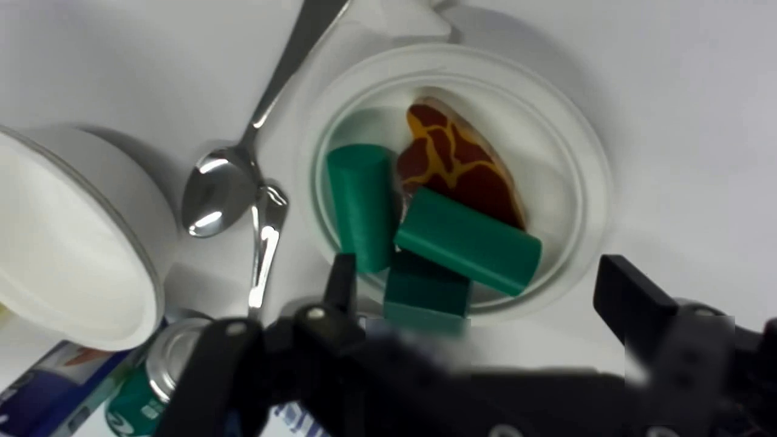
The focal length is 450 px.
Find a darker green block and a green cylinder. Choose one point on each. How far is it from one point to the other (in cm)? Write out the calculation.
Darker green block: at (427, 284), depth: about 22.3 cm
Green cylinder: at (363, 206), depth: about 21.3 cm
Difference in the image plane: about 5.0 cm
Depth difference = 22.3 - 21.3 = 1.0 cm
Straight-line distance = sqrt(difference in the image plane^2 + depth difference^2) = sqrt(5.0^2 + 1.0^2) = 5.1 cm
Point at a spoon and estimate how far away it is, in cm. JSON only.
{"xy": [221, 188], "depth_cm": 25.0}
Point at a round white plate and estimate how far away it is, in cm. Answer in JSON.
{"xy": [594, 182], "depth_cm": 20.1}
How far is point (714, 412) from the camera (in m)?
0.076
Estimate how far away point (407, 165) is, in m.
0.211
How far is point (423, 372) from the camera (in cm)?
8.7
